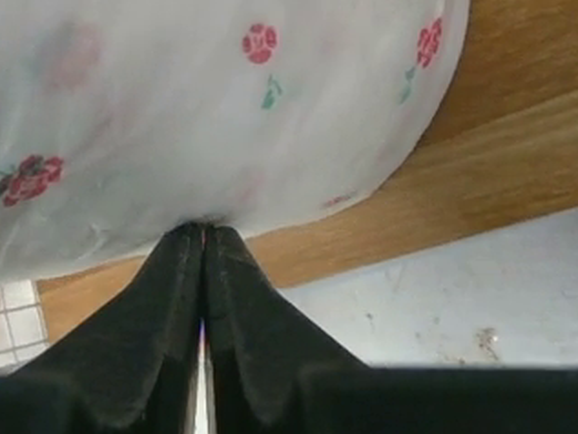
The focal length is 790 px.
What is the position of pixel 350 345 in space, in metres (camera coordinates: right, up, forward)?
(0.015, -0.031, 0.202)

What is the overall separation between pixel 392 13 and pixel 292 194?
0.128 ft

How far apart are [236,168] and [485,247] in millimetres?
64

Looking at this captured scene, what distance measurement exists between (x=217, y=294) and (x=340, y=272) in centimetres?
8.3

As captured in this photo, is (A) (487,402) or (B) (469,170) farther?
(B) (469,170)

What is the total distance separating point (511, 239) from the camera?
0.170m

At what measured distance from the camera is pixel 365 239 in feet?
0.587

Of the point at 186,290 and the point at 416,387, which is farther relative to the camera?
the point at 186,290

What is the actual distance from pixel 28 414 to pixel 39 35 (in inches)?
2.73

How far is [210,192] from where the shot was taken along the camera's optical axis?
5.45 inches

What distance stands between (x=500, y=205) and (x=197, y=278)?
0.069 meters

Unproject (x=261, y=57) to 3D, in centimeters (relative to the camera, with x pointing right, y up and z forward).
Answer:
(-0.4, 2.5, 12.2)

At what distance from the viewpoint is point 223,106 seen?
0.122 meters

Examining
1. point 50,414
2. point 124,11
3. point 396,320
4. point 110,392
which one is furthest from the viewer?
point 396,320

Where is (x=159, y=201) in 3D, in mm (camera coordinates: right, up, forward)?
(-22, 3, 132)

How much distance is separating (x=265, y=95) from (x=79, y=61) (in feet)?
0.121

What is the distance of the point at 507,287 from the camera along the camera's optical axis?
0.564 ft

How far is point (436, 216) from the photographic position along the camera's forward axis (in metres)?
0.166

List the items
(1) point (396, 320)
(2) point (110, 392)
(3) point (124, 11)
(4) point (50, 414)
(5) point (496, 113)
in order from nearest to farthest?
(4) point (50, 414) → (2) point (110, 392) → (3) point (124, 11) → (5) point (496, 113) → (1) point (396, 320)

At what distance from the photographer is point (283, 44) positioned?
0.124 meters

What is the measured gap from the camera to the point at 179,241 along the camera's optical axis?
0.130 m

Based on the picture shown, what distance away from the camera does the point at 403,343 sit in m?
0.192

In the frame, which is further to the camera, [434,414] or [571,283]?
[571,283]
